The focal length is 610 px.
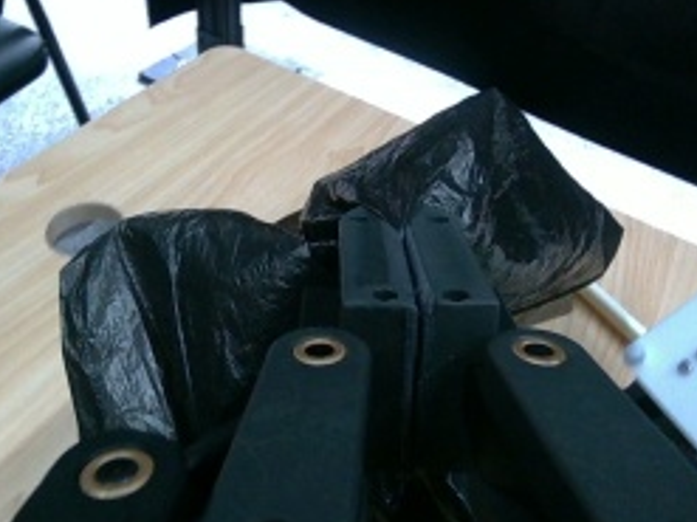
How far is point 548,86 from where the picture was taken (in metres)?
1.269

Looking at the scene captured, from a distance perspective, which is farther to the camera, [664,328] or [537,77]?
[537,77]

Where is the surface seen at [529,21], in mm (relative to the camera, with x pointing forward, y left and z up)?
(1208, -360, 479)

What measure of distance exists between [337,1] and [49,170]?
1.169 meters

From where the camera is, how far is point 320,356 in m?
0.076

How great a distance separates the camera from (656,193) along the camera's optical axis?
1370 millimetres

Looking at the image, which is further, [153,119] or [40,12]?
[40,12]

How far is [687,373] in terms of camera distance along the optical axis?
7.67 inches

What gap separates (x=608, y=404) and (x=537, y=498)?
0.041ft

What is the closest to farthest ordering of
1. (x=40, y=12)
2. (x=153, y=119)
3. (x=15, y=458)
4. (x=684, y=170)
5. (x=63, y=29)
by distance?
(x=15, y=458) < (x=153, y=119) < (x=40, y=12) < (x=684, y=170) < (x=63, y=29)

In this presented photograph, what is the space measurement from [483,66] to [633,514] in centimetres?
137.9

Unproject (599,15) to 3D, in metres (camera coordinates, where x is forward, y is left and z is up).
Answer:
(1.127, -0.468, 0.458)

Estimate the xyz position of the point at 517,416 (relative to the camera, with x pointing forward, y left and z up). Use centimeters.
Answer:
(6.6, -1.8, -1.7)

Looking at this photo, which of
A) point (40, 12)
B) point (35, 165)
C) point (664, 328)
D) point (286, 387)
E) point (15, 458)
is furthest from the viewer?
point (40, 12)

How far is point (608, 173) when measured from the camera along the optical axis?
1.410 m

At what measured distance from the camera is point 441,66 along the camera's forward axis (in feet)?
4.555

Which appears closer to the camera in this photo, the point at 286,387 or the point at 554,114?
the point at 286,387

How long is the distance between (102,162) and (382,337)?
417mm

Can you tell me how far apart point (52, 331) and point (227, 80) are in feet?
0.919

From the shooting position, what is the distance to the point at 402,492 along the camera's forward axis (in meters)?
0.089

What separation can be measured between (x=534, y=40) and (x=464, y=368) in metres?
1.287

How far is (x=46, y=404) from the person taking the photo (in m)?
0.318

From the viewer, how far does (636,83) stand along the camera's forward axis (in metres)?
1.163
